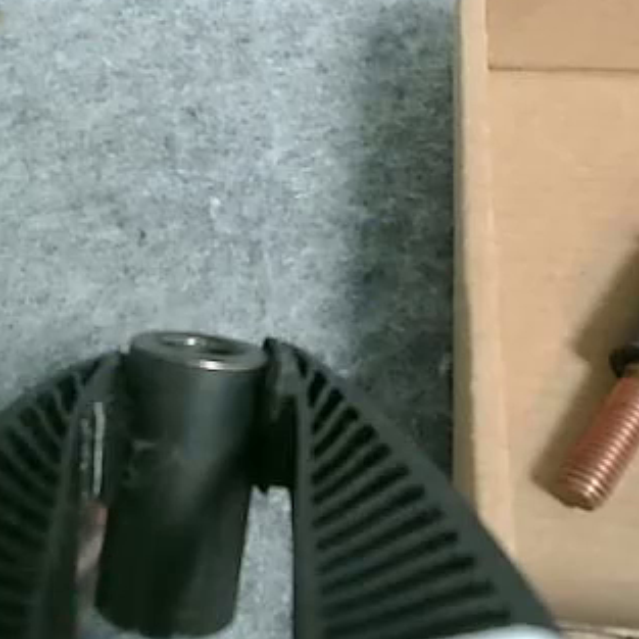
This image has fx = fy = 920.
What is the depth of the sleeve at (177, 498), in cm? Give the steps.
Actual size ≈ 3.9 cm
Opposite edges: (162, 637), (197, 333)
Size in the image = √((197 − 162)² + (637 − 333)²) = 306 px
Distance = focal length × actual size ÷ size in the image = 920 × 3.9 ÷ 306 = 11.7 cm
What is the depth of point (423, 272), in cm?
21.1
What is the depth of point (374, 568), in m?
0.086
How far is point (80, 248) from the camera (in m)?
0.222
